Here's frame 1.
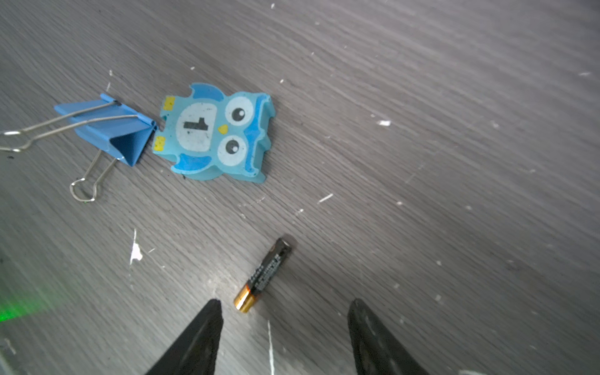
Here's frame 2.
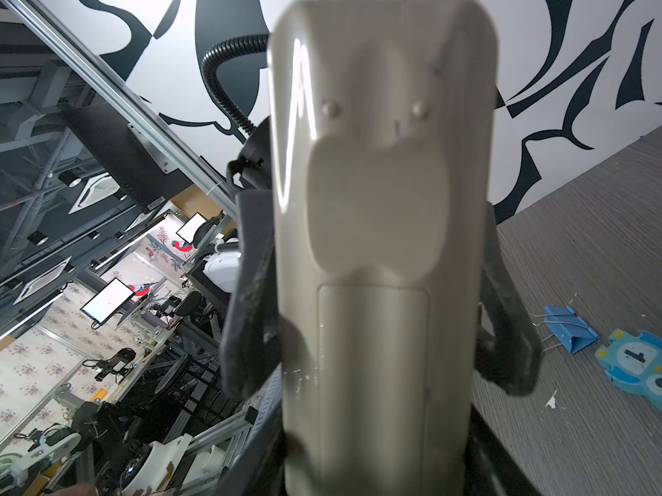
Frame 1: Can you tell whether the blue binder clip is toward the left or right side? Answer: Left.
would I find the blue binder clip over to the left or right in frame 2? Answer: Right.
